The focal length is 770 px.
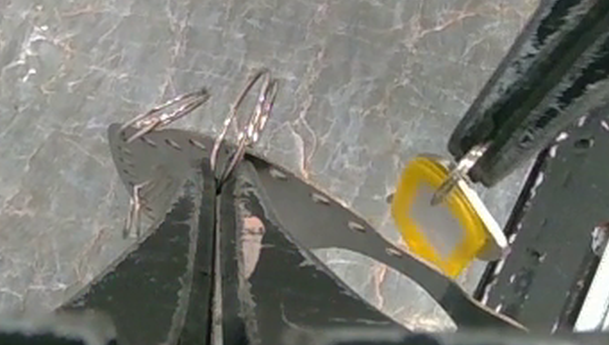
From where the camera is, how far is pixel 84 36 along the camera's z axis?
1.533ft

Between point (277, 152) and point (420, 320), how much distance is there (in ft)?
0.40

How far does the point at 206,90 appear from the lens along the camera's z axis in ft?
1.52

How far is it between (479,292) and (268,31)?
196 mm

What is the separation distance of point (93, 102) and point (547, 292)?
0.908ft

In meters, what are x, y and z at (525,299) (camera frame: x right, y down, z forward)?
(0.117, 0.067, 0.439)

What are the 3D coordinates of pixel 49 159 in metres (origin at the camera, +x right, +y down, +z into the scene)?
(-0.148, -0.007, 0.437)

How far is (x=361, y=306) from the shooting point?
0.08 m

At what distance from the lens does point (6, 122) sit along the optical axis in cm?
44.2

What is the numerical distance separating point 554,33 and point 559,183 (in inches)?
14.02

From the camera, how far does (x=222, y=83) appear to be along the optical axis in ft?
1.53

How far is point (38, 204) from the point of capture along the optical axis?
42.8cm

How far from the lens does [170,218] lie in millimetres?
110

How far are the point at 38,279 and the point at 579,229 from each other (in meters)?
0.30

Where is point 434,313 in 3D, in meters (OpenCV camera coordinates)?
(0.066, 0.072, 0.420)

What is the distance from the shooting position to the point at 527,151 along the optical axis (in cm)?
13.9

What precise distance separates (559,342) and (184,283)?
58 mm

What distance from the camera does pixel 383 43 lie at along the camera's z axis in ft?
1.60
